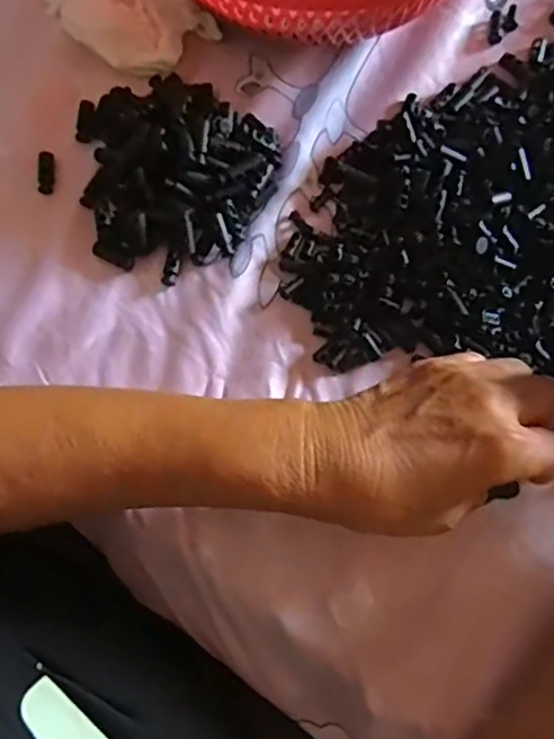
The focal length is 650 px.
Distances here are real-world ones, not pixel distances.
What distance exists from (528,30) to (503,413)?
0.28 m

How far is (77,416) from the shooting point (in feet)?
0.94

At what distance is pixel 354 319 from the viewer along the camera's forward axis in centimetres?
37.1

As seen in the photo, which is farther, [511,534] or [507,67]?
[507,67]

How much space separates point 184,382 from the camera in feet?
1.21

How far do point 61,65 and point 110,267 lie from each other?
13.5 centimetres

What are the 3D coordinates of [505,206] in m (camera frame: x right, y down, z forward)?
(0.129, -0.091, 0.370)

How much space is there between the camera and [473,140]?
394 mm

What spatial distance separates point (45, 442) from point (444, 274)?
229 millimetres

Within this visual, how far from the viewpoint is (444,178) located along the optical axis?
0.38 m

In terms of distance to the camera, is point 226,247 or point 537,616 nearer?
point 537,616

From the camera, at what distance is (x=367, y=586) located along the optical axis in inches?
13.00

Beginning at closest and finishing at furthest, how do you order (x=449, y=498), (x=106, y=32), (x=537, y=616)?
(x=449, y=498) < (x=537, y=616) < (x=106, y=32)

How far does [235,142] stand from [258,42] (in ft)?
0.29

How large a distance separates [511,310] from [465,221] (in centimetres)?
5.6

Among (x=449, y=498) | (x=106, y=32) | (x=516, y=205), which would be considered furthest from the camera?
(x=106, y=32)

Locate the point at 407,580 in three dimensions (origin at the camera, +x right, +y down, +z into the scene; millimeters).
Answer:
(68, 110, 329)

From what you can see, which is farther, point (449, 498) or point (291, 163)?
point (291, 163)

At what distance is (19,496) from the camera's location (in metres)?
0.28

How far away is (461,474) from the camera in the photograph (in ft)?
0.89

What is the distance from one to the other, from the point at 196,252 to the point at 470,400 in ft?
0.61

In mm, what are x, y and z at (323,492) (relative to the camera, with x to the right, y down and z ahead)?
(20, 53, 276)

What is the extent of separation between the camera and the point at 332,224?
0.39 meters
